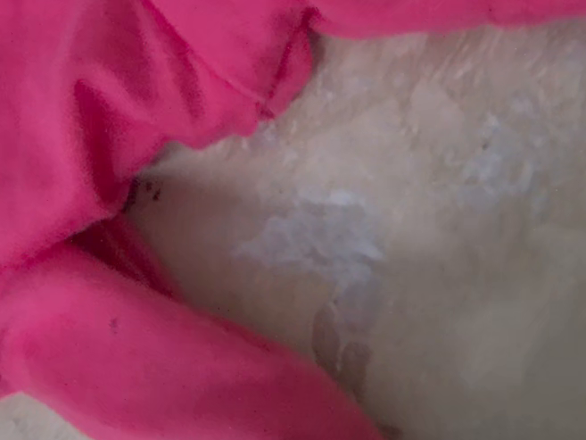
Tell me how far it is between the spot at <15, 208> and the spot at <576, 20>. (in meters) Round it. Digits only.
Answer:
0.11
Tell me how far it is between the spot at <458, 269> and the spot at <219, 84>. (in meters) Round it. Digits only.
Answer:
0.05
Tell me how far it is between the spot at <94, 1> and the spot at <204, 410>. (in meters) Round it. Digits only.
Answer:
0.07
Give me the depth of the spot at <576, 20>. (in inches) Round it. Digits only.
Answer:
4
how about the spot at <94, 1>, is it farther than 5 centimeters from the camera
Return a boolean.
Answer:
true
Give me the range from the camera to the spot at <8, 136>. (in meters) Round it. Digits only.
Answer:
0.12
